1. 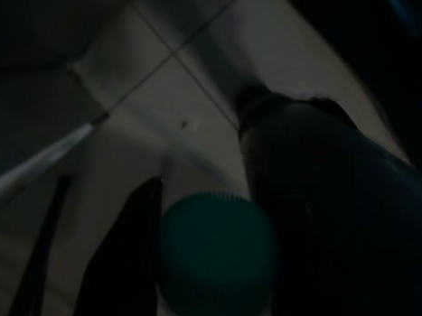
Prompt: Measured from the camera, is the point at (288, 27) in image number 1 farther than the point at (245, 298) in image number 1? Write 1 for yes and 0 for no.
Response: 1

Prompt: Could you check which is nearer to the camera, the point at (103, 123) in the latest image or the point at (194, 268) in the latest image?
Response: the point at (194, 268) in the latest image

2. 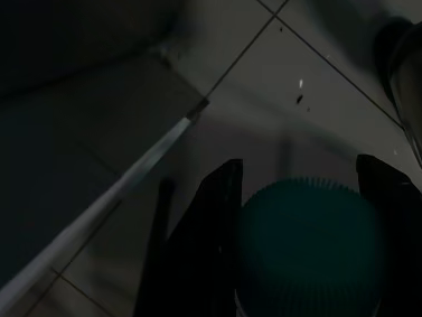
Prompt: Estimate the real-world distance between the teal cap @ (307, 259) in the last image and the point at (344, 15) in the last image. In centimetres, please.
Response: about 56.7 centimeters

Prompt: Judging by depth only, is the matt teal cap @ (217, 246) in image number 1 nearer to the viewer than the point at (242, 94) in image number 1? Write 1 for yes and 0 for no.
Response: 1

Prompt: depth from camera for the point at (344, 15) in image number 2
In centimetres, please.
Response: about 57.6 centimeters

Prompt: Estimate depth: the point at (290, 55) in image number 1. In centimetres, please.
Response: about 61.1 centimeters

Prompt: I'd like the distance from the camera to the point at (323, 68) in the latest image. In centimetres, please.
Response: about 60.6 centimeters

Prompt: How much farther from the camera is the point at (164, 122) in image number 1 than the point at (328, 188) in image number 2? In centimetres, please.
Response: 55.8 centimeters

